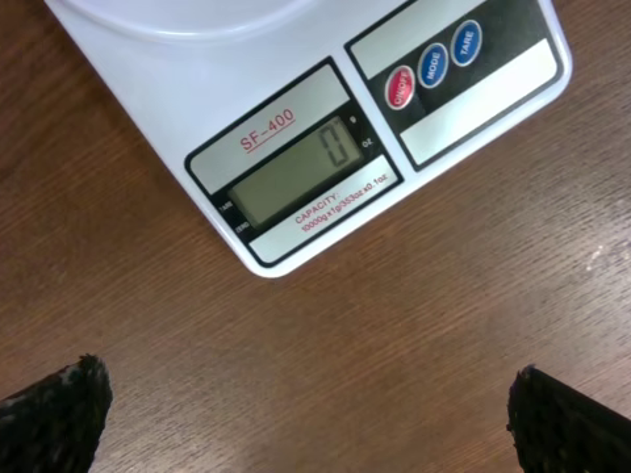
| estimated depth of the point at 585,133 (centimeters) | 18.4 |
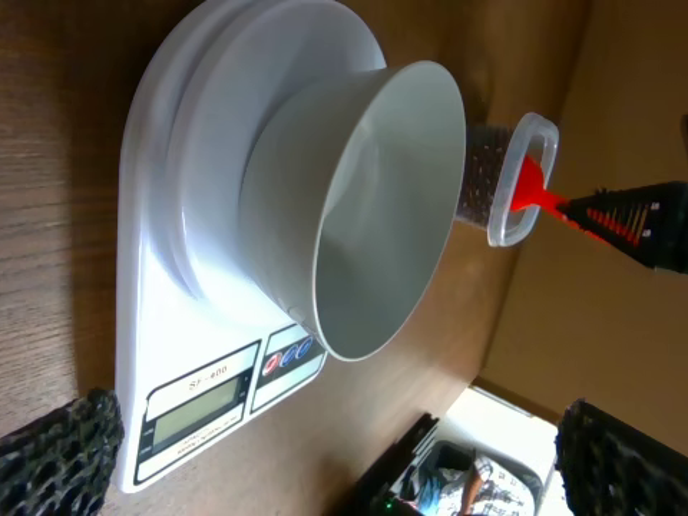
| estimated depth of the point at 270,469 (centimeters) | 34.2 |
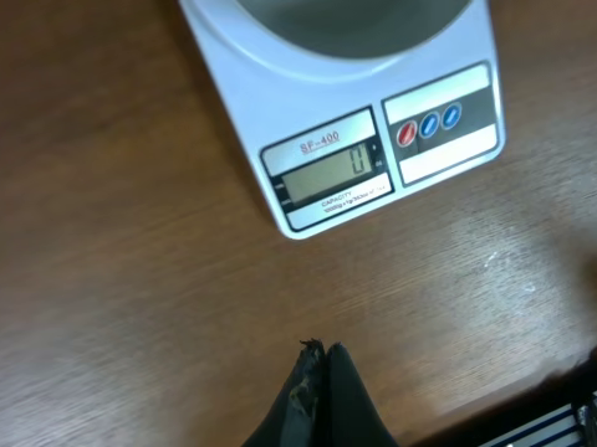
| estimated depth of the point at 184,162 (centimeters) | 24.0 |
